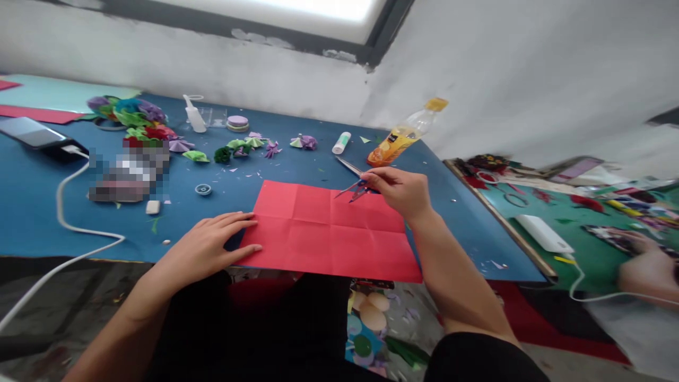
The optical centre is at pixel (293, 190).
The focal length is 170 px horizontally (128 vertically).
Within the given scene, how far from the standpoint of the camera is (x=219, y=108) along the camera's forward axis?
52.4 centimetres

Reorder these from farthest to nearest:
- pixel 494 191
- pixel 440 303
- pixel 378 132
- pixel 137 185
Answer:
pixel 494 191 → pixel 378 132 → pixel 137 185 → pixel 440 303

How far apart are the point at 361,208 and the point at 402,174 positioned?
138mm

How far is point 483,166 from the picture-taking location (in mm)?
824

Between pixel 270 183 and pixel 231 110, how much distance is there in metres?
0.385

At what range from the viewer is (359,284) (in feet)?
3.250

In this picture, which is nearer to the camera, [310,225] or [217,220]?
[217,220]

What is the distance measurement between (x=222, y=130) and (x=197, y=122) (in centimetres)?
6.3

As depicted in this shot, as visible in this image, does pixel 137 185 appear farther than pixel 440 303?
Yes

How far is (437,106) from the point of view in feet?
1.004

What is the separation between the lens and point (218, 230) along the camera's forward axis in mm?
228

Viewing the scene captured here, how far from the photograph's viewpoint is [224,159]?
0.364m

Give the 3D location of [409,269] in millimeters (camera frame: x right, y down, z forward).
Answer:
(184, 166, 265)

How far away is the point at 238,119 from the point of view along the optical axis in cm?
44.8

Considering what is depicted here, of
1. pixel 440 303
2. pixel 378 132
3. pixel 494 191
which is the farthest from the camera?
pixel 494 191

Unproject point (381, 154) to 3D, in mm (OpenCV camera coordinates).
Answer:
(214, -116, 410)

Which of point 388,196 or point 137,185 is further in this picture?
point 137,185

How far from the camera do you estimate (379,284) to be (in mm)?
971

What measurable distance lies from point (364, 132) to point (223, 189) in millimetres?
518

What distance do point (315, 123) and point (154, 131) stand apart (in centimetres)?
44.9

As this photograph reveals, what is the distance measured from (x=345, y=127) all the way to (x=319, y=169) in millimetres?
290

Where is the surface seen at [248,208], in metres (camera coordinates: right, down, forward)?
(-0.083, 0.046, 0.312)

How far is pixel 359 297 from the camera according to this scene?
87.2 cm
